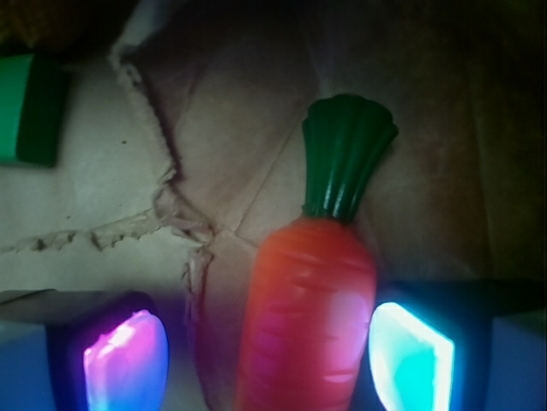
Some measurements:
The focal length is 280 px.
Camera-to-spot at pixel (338, 186) range? I need it in centimetres. Just the number.
Answer:
7.4
What's the range from the camera to the spot at pixel (381, 132)? I need it in centimetres. Just the number.
Answer:
7.6
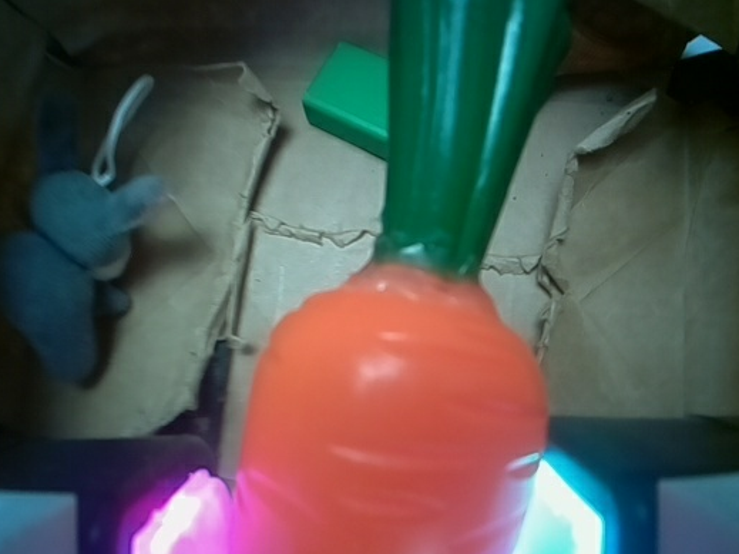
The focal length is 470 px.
Camera-to-spot at pixel (671, 140) range? I need it in centimetres. Just the number.
Answer:
17.0
What's the range from the camera to the spot at pixel (305, 267)? I need it in centimetres. Just the number.
Answer:
17.0
